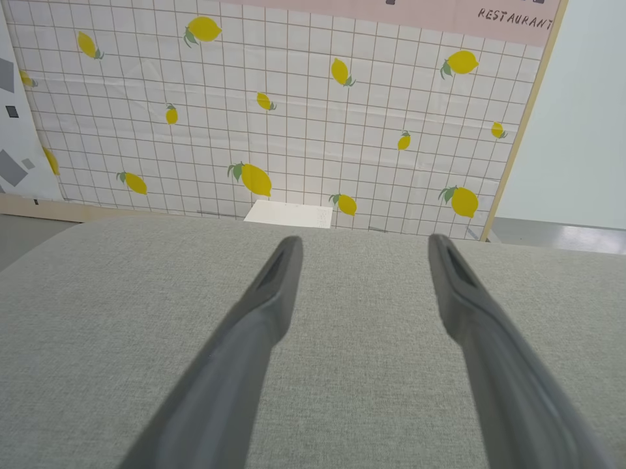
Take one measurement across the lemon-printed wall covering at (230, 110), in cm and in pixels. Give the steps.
Real span ≈ 119.8 cm
Endpoints: (26, 90), (514, 139)
Span in the image = √((514 − 26)² + (139 − 90)²) = 490 px
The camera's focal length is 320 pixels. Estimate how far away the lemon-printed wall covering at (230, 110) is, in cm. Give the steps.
Distance = focal length × real span / span in the image = 320 × 119.8 / 490 = 78.2 cm
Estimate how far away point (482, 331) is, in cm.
7.3
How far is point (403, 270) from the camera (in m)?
0.327
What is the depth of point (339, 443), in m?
0.180
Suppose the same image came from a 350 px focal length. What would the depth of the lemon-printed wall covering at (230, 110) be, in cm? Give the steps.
Distance = focal length × real span / span in the image = 350 × 119.8 / 490 = 85.6 cm
